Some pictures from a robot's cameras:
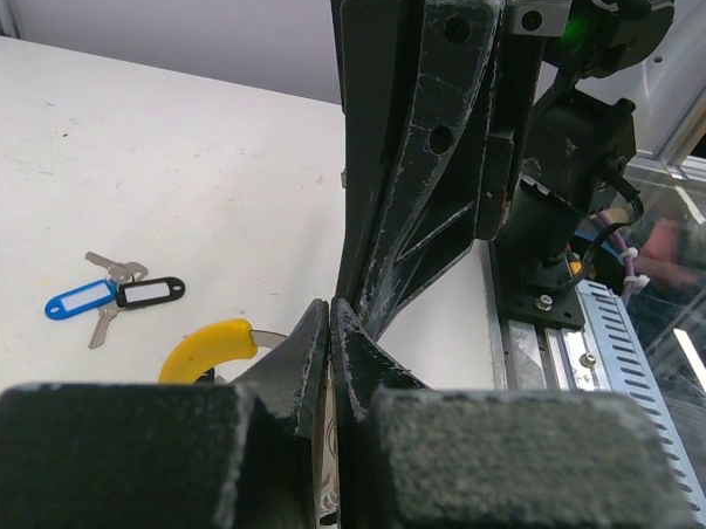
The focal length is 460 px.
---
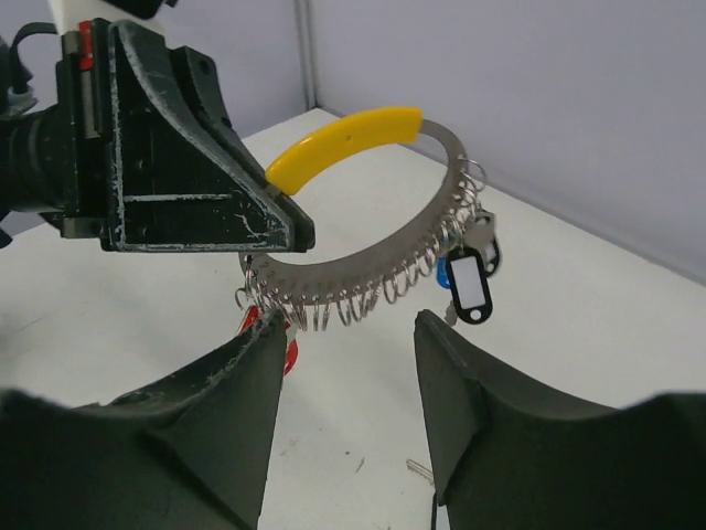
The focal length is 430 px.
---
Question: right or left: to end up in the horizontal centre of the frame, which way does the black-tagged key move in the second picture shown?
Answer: left

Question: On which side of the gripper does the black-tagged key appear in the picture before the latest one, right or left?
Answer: left

